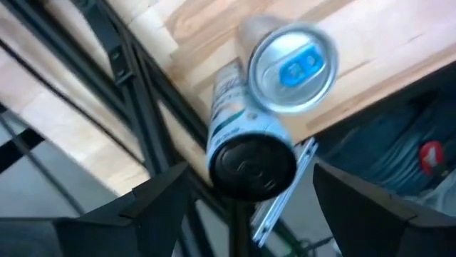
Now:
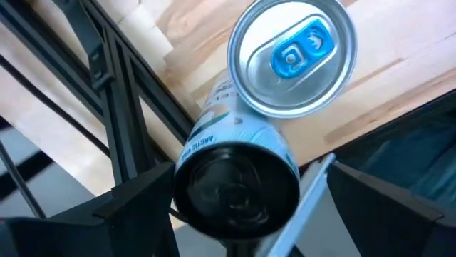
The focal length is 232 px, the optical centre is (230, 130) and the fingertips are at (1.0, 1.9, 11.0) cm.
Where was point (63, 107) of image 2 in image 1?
[73, 98]
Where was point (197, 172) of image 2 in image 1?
[225, 155]
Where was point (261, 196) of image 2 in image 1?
[271, 170]
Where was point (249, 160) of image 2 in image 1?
[263, 145]
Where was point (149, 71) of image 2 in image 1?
[157, 67]
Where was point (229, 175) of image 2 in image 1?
[249, 156]
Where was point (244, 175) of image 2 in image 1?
[260, 156]
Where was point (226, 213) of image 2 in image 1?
[247, 182]
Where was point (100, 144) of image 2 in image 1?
[108, 132]
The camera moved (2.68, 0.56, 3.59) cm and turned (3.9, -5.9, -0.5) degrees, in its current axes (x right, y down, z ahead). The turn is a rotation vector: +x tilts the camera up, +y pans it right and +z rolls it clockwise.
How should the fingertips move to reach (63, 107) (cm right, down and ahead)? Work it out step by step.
Same point in image 1: (73, 98)
Lens distortion: small
Without the rotation = (73, 98) rotated by (-3.9, 5.9, 0.5) degrees = (107, 114)
Parallax in x = 107 - 63 = 44 px
Pixels from centre = 107 - 230 = -123 px
Depth = (focal length · move right - pixels from centre · move ahead) / parallax = (232 · 2.68 - (-123) · 3.59) / 44 = (621.76 - (-441.57)) / 44 = 1063.33 / 44 = 24.2 cm
Right of the camera ≈ -17.7 cm
Down from the camera ≈ -2.5 cm
From the fingertips = (right, down, depth) - fingertips = (-17.7, -2.5, 24.2) - (1.0, 1.9, 11.0) = (-18.7, -4.4, 13.2) cm
Is that point where the fingertips would close? no
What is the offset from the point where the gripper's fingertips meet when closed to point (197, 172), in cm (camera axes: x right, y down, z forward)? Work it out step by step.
Same point in image 1: (225, 155)
Lens distortion: small
Without the rotation = (225, 155) rotated by (-3.9, 5.9, 0.5) degrees = (249, 171)
Parallax in x = 249 - 197 = 52 px
Pixels from centre = 249 - 230 = 19 px
Depth = (focal length · move right - pixels from centre · move ahead) / parallax = (232 · 2.68 - 19 · 3.59) / 52 = (621.76 - 68.21) / 52 = 553.55 / 52 = 10.6 cm
Right of the camera = (x - centre x) · depth / focal length = (197 - 230) · 10.6 / 232 = -1.5 cm
Down from the camera = (y - centre y) · depth / focal length = (172 - 130) · 10.6 / 232 = 1.9 cm
From the fingertips = (right, down, depth) - fingertips = (-1.5, 1.9, 10.6) - (1.0, 1.9, 11.0) = (-2.5, 0.0, -0.4) cm
Is that point where the fingertips would close? maybe
